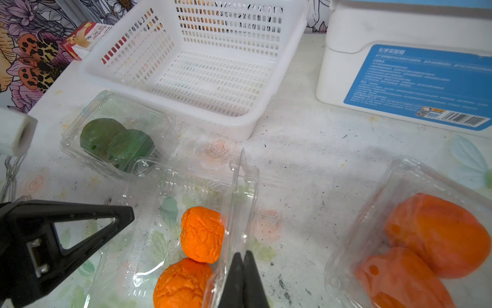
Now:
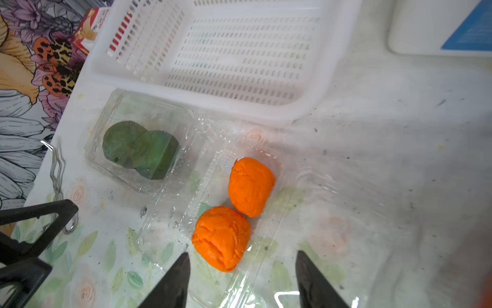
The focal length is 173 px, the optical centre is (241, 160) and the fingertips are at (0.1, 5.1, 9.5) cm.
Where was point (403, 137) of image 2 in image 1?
[321, 156]
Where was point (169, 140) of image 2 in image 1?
[146, 138]
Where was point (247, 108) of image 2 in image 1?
[212, 116]
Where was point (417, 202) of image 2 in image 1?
[326, 201]
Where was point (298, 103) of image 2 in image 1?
[246, 116]
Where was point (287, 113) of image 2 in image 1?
[239, 122]
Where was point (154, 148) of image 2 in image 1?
[131, 142]
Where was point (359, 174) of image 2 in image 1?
[292, 179]
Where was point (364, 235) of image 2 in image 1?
[290, 224]
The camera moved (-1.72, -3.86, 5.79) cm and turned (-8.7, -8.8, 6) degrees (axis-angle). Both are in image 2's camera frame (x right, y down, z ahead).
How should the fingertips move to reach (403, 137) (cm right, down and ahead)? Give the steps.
In image 1: (321, 156)
Lens distortion: small
Corrected for the turn = (321, 156) rotated by (8.7, 8.8, -6) degrees = (356, 117)
Disparity in x = 356 - 403 = -47 px
Pixels from centre = 356 - 241 = 115 px
Depth = (focal length * move right - pixels from centre * move ahead) / disparity = (173 * (-1.72) - 115 * 5.79) / (-47) = (-297.56 - 665.85) / (-47) = -963.41 / (-47) = 20.5 cm
Right of the camera ~ 19.3 cm
Down from the camera ~ -2.6 cm
Offset = (right, down, depth) - fingertips = (19.3, -2.6, 20.5) - (0.1, 5.1, 9.5) = (19.2, -7.7, 11.0) cm
If I closed now, would that point be between the fingertips? no
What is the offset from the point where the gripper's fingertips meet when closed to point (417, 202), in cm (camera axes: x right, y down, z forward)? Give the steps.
In image 1: (326, 201)
Lens distortion: small
Corrected for the turn = (326, 201) rotated by (8.7, 8.8, -6) degrees = (362, 165)
Disparity in x = 362 - 417 = -55 px
Pixels from centre = 362 - 241 = 121 px
Depth = (focal length * move right - pixels from centre * move ahead) / disparity = (173 * (-1.72) - 121 * 5.79) / (-55) = (-297.56 - 700.59) / (-55) = -998.15 / (-55) = 18.1 cm
Right of the camera ~ 18.5 cm
Down from the camera ~ 4.2 cm
Offset = (right, down, depth) - fingertips = (18.5, 4.2, 18.1) - (0.1, 5.1, 9.5) = (18.4, -0.9, 8.6) cm
If I closed now, would that point be between the fingertips? no
